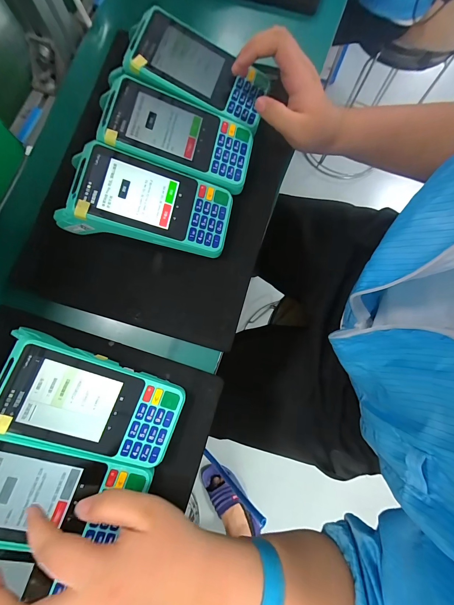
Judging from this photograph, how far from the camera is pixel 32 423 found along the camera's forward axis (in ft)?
0.733

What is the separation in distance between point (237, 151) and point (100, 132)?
5.33 inches

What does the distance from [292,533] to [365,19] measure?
3.467 feet

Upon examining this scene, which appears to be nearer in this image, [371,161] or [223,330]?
[223,330]

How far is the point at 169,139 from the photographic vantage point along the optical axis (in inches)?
10.90

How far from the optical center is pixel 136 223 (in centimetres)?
26.5

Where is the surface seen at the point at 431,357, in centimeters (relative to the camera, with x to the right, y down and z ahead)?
(14.0, 3.8, 19.0)

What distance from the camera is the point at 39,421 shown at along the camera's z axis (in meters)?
0.225

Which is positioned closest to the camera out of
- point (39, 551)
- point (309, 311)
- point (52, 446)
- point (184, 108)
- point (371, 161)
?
point (39, 551)

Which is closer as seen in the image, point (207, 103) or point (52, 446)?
point (52, 446)

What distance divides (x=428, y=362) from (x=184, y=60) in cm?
36.2

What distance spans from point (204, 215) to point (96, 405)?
20.3 centimetres

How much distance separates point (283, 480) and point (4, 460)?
3.066 ft

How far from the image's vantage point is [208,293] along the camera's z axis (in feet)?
0.981

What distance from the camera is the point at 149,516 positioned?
199 mm

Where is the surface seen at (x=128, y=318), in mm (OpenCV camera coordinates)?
(-103, 17, 291)

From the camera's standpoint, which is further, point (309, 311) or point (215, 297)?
point (309, 311)

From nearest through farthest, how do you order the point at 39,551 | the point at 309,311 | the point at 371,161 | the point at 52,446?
the point at 39,551 → the point at 52,446 → the point at 371,161 → the point at 309,311

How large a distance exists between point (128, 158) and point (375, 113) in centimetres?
29.0

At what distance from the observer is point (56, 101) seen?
35.9 centimetres

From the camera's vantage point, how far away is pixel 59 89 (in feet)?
1.174

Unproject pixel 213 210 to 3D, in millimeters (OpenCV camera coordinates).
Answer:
(-14, -96, 287)

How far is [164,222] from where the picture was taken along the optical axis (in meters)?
0.271
